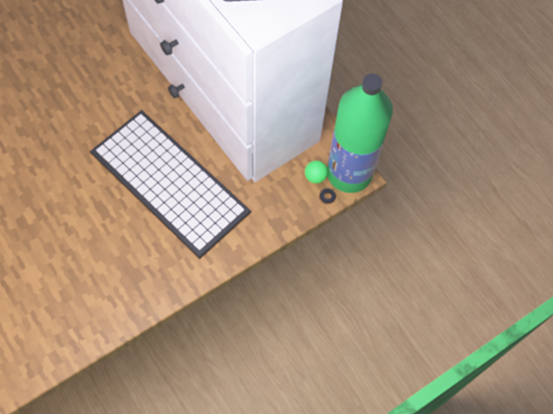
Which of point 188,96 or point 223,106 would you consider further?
point 188,96

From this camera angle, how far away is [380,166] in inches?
86.46

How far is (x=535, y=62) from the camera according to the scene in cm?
235.3

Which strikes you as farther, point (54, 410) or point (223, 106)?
point (54, 410)

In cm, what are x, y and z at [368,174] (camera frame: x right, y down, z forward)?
(16.6, -5.9, 142.5)

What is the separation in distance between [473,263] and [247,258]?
879 millimetres

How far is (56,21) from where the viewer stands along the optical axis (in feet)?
5.317

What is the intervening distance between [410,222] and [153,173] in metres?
0.892

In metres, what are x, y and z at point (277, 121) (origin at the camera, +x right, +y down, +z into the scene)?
(0.002, -0.144, 1.332)

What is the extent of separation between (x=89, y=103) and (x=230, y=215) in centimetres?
37.1

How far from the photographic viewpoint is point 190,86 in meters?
1.448

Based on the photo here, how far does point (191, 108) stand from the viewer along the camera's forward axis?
1.531m

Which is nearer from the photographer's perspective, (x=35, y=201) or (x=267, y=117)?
(x=267, y=117)

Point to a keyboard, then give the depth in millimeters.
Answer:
(171,183), 1462 millimeters

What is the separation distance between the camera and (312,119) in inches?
55.78

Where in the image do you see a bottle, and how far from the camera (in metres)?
[359,135], 1.282 metres

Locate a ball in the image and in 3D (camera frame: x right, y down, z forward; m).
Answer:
(316, 172), at (0.073, -0.063, 1.451)

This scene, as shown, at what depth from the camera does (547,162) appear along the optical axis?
221.5 cm

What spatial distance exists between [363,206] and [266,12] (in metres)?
1.082

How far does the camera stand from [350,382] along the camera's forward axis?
1949mm
